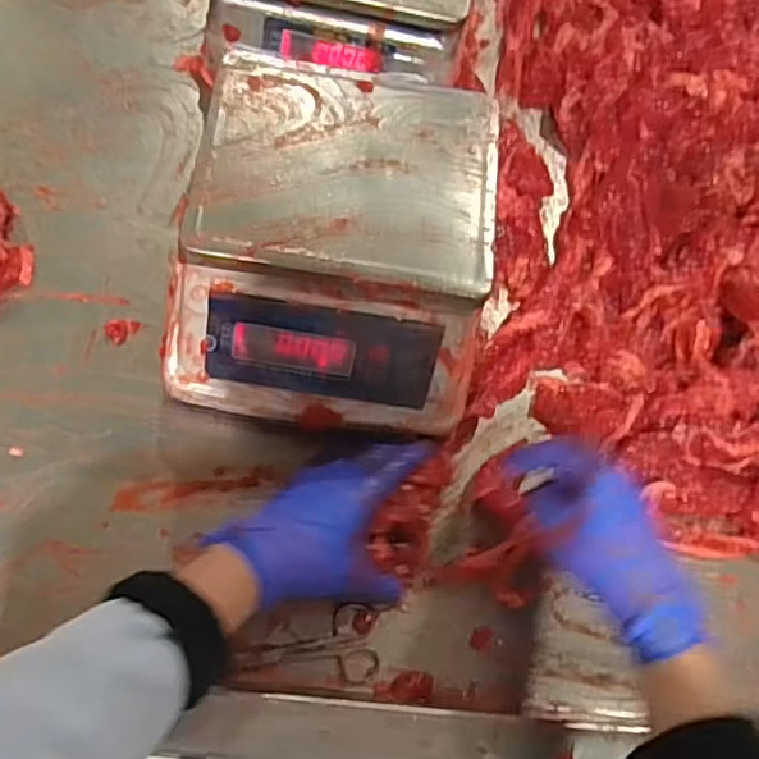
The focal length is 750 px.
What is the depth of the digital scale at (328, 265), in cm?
56.7
